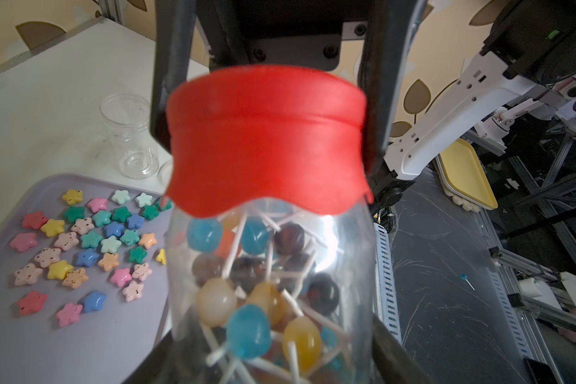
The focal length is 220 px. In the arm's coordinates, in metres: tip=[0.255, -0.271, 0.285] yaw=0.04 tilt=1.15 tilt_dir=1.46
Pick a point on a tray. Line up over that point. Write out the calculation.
Tray: at (25, 353)
Spot straight below the gripper: (216, 355)
Gap right in the picture ~ -0.202 m
Gap up in the picture ~ -0.003 m
Picture right, in the arm's axes = (cos(yaw), sin(yaw)) = (cos(0.04), sin(0.04)) = (0.999, 0.040)
Picture up, in the arm's axes = (-sin(yaw), cos(yaw)) = (-0.040, 0.999)
Move = gap right * picture right + gap up * picture up = -0.202 * (0.999, 0.040) + (-0.003) * (-0.040, 0.999) = (-0.202, -0.011) m
Goal = tip + move = (0.255, -0.271) + (-0.202, -0.011) = (0.053, -0.282) m
Length of the move = sqrt((-0.202)**2 + (-0.011)**2) = 0.202 m
Lined up before moving (within 0.02 m)? 0.202 >= 0.02, so no
